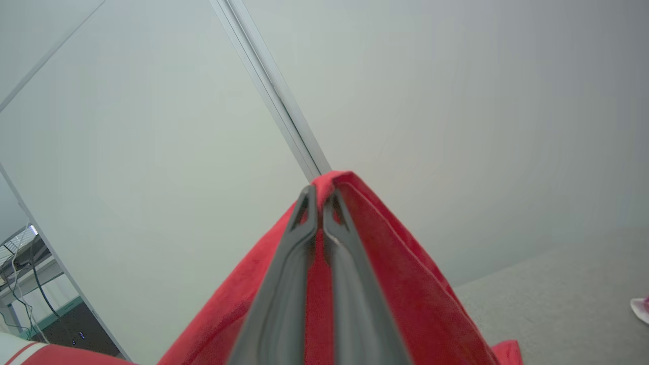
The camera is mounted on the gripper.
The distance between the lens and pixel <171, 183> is 74 cm.
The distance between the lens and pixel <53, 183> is 82 cm.
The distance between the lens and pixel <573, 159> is 52 cm.
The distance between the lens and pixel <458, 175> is 58 cm.
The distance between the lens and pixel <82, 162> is 78 cm.
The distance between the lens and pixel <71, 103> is 74 cm.
